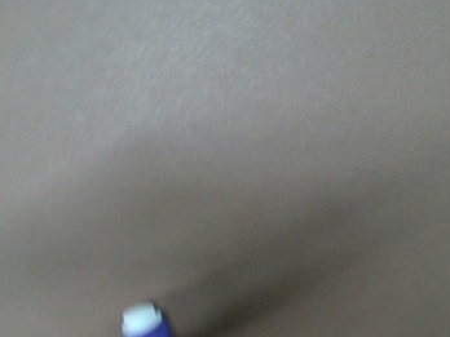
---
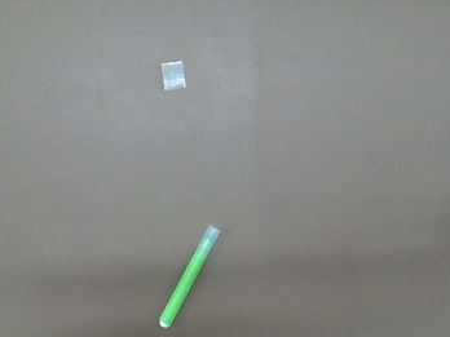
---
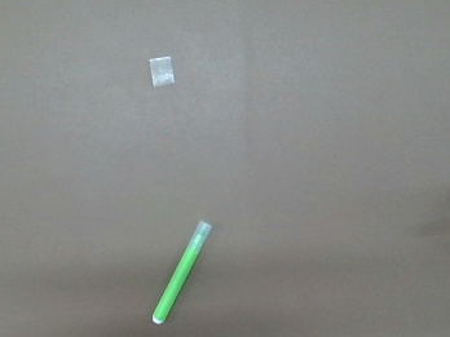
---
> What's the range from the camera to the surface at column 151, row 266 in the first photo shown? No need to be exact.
Looks like 17 cm.
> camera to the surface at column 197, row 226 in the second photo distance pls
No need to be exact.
58 cm from the camera.
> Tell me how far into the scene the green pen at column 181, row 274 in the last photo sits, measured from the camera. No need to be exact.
The camera is 57 cm from the green pen at column 181, row 274 in the last photo.
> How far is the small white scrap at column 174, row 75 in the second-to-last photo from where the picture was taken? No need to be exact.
Around 57 cm.
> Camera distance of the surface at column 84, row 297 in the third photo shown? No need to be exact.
57 cm or so.
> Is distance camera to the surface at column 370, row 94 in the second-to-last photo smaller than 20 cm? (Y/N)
N.
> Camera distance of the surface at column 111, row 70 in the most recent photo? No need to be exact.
Its depth is about 56 cm.
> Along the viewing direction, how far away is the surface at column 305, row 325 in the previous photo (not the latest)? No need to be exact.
I'd estimate 59 cm.
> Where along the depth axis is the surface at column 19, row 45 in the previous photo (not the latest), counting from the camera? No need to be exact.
Looks like 55 cm.
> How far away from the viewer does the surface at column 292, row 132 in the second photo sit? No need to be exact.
Roughly 58 cm.
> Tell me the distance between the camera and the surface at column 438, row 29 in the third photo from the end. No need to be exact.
The camera is 18 cm from the surface at column 438, row 29 in the third photo from the end.
